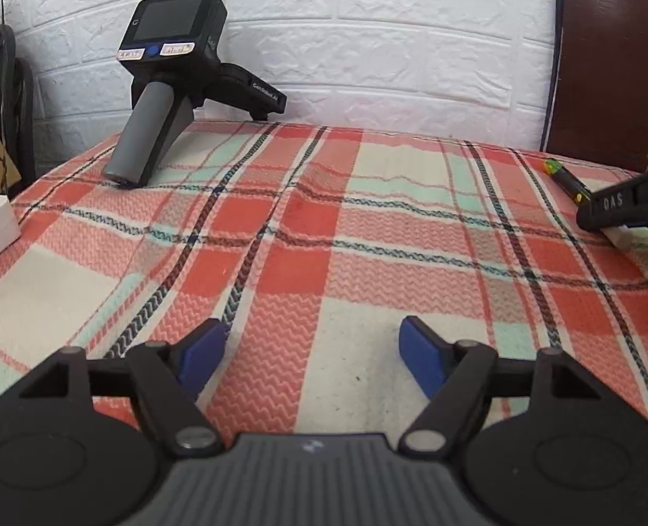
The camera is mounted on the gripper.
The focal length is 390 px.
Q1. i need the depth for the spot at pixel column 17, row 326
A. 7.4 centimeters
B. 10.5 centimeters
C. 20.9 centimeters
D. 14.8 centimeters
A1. D

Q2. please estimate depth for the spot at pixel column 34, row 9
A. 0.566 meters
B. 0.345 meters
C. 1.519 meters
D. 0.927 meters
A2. B

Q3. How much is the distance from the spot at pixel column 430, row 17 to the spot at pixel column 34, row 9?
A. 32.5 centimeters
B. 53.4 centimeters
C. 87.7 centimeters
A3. B

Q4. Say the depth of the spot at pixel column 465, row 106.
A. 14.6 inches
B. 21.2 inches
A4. A

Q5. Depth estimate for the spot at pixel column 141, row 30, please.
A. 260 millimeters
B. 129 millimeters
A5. A

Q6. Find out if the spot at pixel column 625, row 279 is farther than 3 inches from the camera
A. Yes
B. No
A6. A

